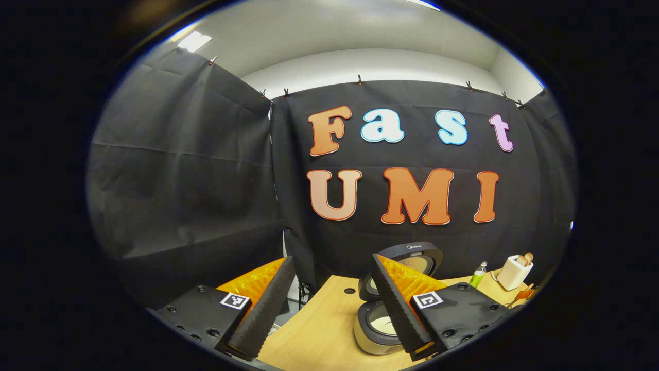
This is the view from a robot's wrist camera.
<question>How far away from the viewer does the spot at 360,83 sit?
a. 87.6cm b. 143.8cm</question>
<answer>a. 87.6cm</answer>
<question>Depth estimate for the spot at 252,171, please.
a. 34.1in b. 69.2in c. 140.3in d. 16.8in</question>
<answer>a. 34.1in</answer>
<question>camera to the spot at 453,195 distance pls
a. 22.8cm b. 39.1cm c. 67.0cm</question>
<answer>c. 67.0cm</answer>
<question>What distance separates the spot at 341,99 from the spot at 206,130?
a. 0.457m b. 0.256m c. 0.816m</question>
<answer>c. 0.816m</answer>
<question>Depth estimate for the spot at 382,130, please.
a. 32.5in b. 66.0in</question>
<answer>a. 32.5in</answer>
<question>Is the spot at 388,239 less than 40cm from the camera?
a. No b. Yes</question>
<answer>a. No</answer>
